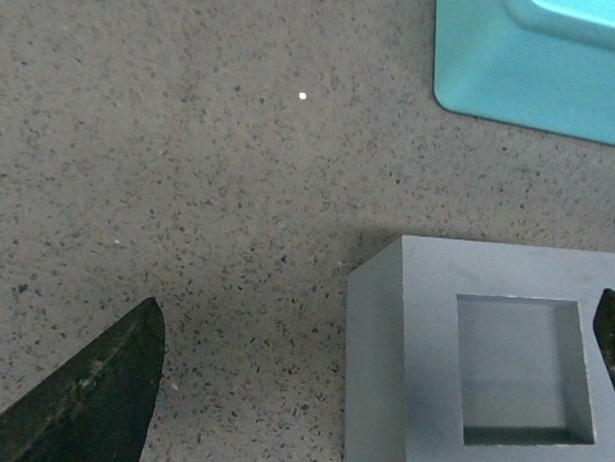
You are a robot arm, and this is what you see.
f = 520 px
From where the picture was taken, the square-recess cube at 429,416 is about 16.5 cm away.
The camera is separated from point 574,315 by 18.8 cm.
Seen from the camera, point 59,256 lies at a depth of 23.3 cm.
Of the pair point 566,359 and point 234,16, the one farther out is point 234,16.
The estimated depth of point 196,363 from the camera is 23.2 cm.
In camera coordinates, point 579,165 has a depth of 30.2 cm.
